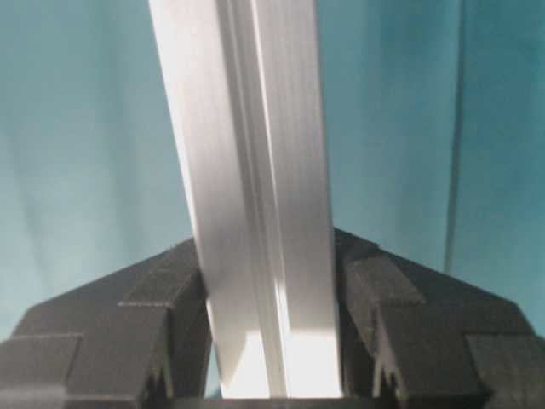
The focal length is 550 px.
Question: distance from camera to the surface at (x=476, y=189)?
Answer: 43.2cm.

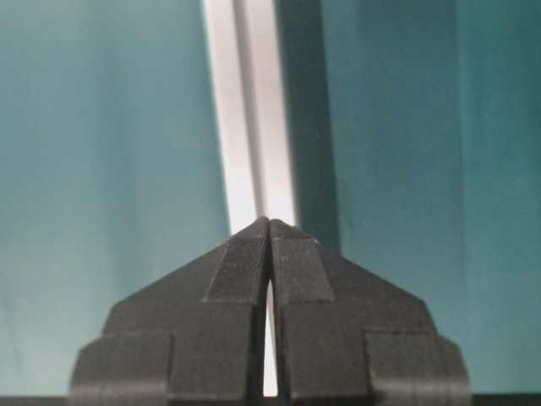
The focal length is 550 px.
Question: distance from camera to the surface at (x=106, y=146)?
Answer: 30.5cm.

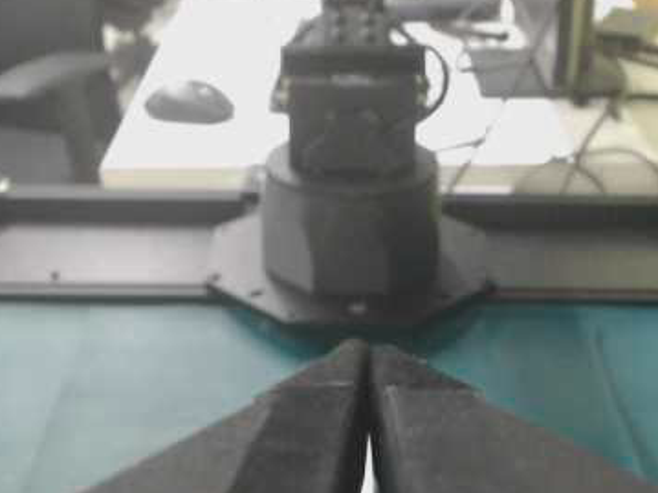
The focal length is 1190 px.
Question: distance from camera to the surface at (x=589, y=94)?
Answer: 128.4cm.

